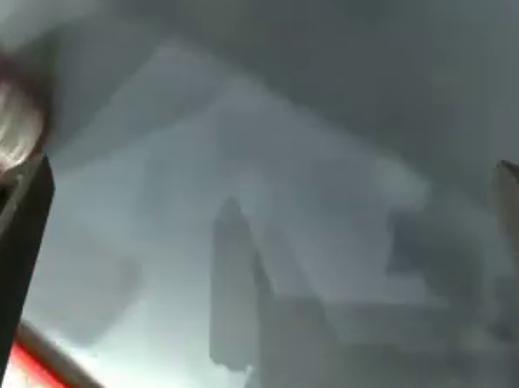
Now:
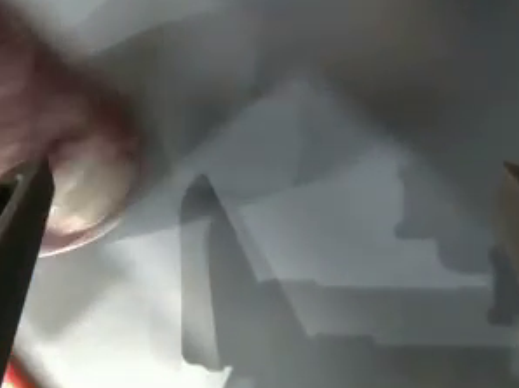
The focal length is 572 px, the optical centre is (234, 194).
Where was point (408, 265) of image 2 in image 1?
[238, 133]
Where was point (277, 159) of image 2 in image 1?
[135, 80]
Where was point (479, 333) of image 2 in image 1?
[295, 168]
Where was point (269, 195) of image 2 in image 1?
[131, 106]
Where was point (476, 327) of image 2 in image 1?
[292, 165]
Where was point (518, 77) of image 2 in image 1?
out of view
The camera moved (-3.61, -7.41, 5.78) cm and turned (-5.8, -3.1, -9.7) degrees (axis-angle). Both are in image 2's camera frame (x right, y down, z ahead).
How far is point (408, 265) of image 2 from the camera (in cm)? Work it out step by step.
In image 1: (238, 133)
Lens distortion: small
Without the rotation = (238, 133) rotated by (5.8, 3.1, 9.7) degrees = (285, 78)
Shift in y = 78 − 265 = -187 px
Pixels from centre = 78 − 194 = -116 px
Depth = (focal length × move down − pixels from centre × move ahead) / shift = (572 × (-7.41) − (-116) × 5.78) / (-187) = (-4238.52 − (-670.48)) / (-187) = -3568.04 / (-187) = 19.1 cm
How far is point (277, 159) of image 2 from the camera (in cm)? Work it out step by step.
In image 1: (135, 80)
Lens distortion: small
Without the rotation = (135, 80) rotated by (5.8, 3.1, 9.7) degrees = (190, 7)
Shift in y = 7 − 159 = -152 px
Pixels from centre = 7 − 194 = -187 px
Depth = (focal length × move down − pixels from centre × move ahead) / shift = (572 × (-7.41) − (-187) × 5.78) / (-152) = (-4238.52 − (-1080.86)) / (-152) = -3157.66 / (-152) = 20.8 cm
